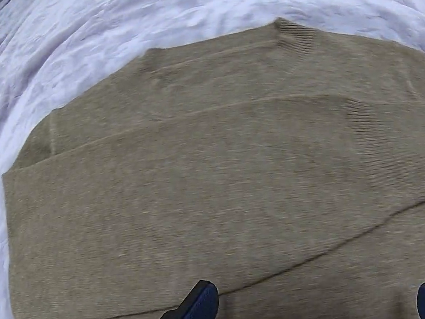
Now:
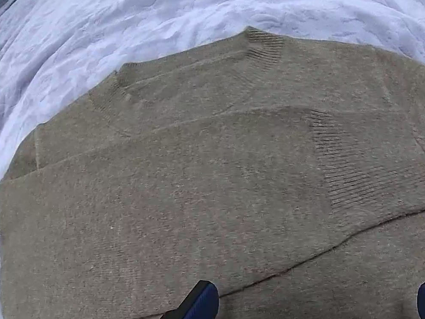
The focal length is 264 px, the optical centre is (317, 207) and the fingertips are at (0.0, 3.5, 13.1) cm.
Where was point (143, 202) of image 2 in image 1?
[182, 184]
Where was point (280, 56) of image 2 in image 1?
[311, 47]
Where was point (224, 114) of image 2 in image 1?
[264, 100]
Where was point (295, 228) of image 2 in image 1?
[342, 208]
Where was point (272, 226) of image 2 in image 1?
[321, 206]
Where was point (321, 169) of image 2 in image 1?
[361, 154]
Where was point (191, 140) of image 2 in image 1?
[231, 124]
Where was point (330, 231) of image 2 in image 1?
[373, 211]
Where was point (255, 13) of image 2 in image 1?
[282, 5]
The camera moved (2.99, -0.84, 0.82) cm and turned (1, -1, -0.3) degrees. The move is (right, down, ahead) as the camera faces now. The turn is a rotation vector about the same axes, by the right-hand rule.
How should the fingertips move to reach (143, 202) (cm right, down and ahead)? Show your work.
In image 1: (182, 184)
Lens distortion: too large to triangulate
Depth ≈ 14.4 cm
Right of the camera ≈ -11.2 cm
Down from the camera ≈ -0.4 cm
Offset = (right, down, depth) - fingertips = (-11.2, -0.4, 14.4) - (0.0, 3.5, 13.1) = (-11.2, -3.9, 1.3) cm
Between the fingers? no
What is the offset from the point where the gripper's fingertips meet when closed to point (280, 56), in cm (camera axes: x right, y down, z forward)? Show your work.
In image 1: (311, 47)
Lens distortion: too large to triangulate
Depth ≈ 18.6 cm
Right of the camera ≈ -3.0 cm
Down from the camera ≈ -12.2 cm
Offset = (right, down, depth) - fingertips = (-3.0, -12.2, 18.6) - (0.0, 3.5, 13.1) = (-3.0, -15.7, 5.5) cm
Between the fingers? no
